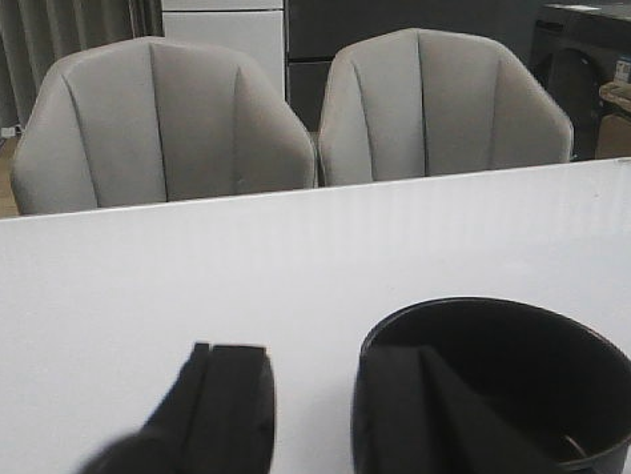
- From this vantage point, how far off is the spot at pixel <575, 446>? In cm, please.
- 45 cm.
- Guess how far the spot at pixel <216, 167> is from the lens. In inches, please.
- 45 in.
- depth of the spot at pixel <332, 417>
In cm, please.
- 49 cm.
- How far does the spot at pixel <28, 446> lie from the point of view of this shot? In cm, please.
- 47 cm.
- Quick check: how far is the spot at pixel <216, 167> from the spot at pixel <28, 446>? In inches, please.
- 29 in.
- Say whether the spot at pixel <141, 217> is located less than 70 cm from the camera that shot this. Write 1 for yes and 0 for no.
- 0
